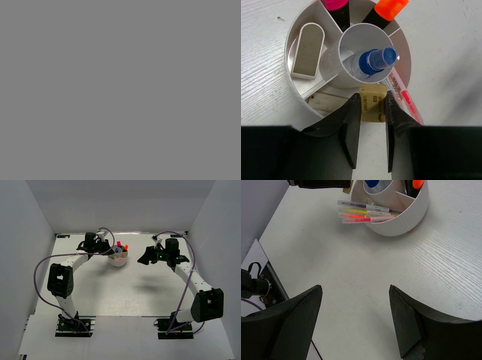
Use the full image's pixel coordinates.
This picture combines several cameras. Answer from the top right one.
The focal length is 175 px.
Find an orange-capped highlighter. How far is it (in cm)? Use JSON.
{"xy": [389, 5], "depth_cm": 19.4}
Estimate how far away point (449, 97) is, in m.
0.398
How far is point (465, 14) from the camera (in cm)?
45.8
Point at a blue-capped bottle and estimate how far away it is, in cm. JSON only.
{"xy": [374, 60], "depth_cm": 14.8}
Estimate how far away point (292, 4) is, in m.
0.254
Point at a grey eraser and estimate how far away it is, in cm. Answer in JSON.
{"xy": [308, 50], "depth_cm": 19.8}
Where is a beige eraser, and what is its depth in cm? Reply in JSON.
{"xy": [372, 102], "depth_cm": 14.1}
